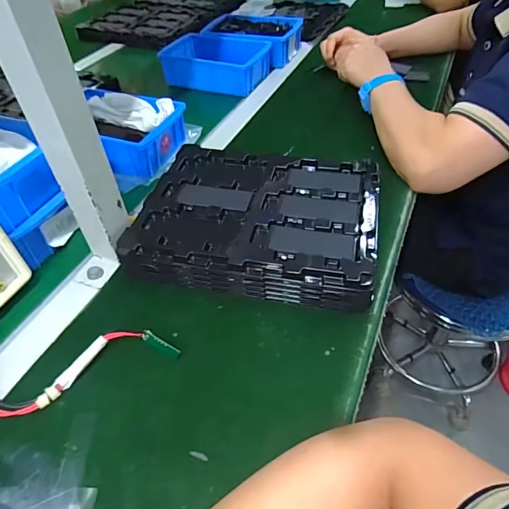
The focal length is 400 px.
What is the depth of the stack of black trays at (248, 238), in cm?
49.3
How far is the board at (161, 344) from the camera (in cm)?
38.3
